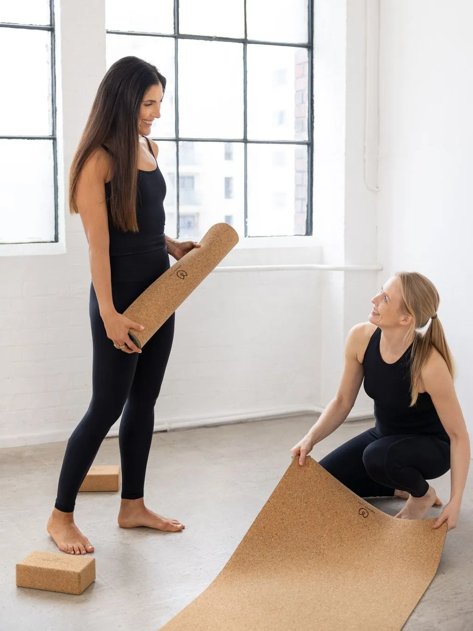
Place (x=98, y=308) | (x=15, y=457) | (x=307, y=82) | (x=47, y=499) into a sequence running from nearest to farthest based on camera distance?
(x=98, y=308), (x=47, y=499), (x=15, y=457), (x=307, y=82)

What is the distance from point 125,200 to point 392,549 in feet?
4.43

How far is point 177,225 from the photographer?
3.94m

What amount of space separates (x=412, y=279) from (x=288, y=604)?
1067 millimetres

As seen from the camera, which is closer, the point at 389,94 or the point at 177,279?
the point at 177,279

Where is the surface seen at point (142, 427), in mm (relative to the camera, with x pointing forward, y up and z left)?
(2562, -389, 328)

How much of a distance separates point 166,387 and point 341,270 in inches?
43.9

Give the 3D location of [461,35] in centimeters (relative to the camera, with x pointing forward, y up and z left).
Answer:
(332, 126, -101)

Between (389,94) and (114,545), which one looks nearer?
(114,545)

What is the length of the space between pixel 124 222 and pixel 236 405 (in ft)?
6.38

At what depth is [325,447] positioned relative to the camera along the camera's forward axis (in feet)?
11.4

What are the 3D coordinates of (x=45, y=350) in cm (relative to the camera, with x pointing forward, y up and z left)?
(357, -17, 93)

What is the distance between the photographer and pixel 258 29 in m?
4.03

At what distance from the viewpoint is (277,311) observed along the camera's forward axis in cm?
408

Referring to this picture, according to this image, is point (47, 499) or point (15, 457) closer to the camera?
point (47, 499)

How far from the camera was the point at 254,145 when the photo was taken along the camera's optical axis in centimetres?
409

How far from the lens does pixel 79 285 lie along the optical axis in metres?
3.59

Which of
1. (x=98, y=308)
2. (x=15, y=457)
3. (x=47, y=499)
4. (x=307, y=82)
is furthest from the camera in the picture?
(x=307, y=82)

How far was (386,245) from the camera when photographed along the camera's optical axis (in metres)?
3.95

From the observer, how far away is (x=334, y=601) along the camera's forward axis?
204 cm

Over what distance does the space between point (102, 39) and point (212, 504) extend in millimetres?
2208

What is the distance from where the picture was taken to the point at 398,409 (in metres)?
2.53

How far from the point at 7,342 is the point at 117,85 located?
1670 millimetres
